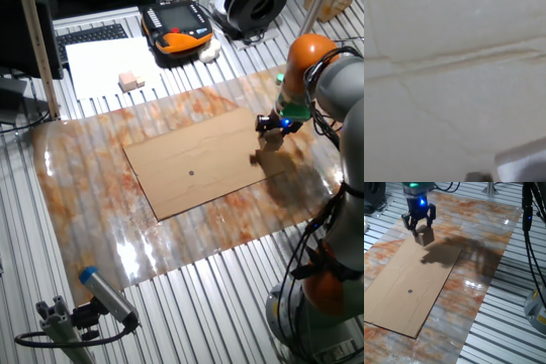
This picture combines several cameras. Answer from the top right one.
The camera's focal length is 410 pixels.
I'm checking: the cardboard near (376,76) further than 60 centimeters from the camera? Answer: Nope.
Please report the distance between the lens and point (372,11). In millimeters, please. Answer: Close to 256 millimeters.
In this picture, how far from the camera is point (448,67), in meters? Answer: 0.250 meters from the camera.
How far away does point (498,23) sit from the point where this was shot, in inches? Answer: 9.8 inches, roughly.
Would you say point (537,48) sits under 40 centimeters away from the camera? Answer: Yep.
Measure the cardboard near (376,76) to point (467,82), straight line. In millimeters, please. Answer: Roughly 55 millimeters.
